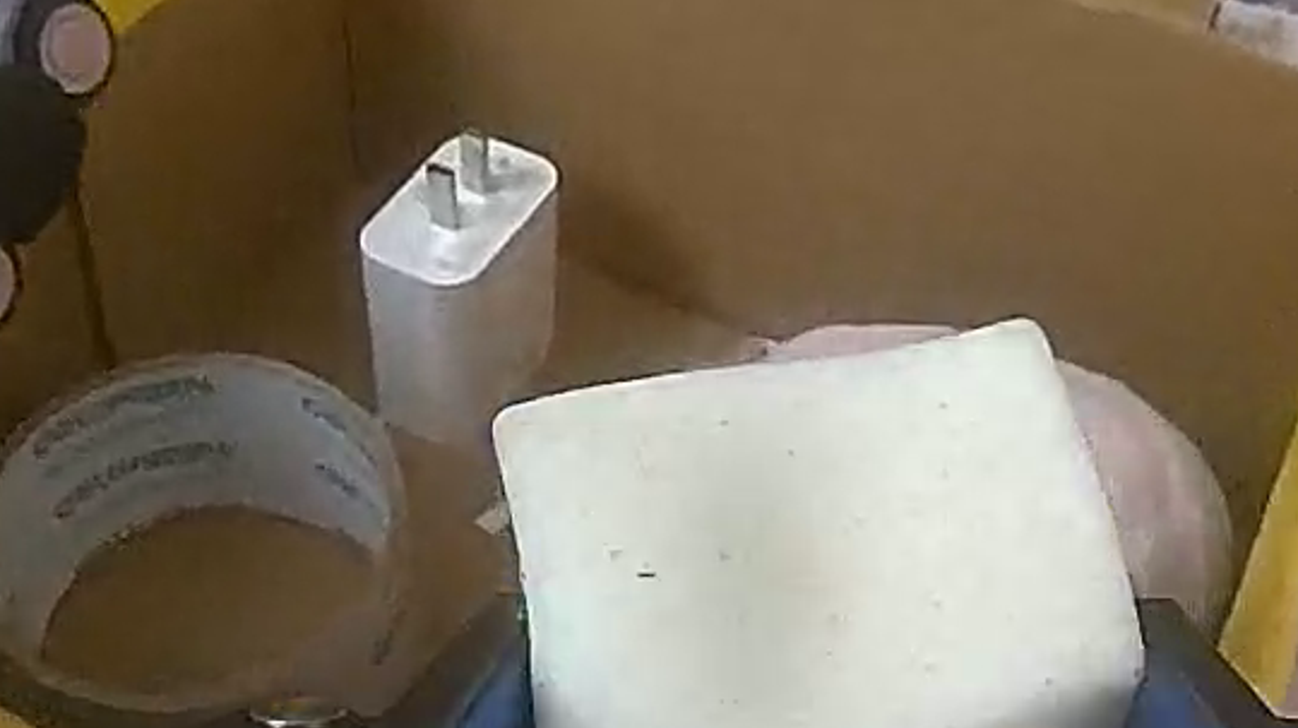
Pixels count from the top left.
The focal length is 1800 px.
Q: For reaching the tape roll, does the white charger go up or down in the picture?
A: Down
Q: Given the white charger, is the tape roll left or right of it in the image?
A: Left
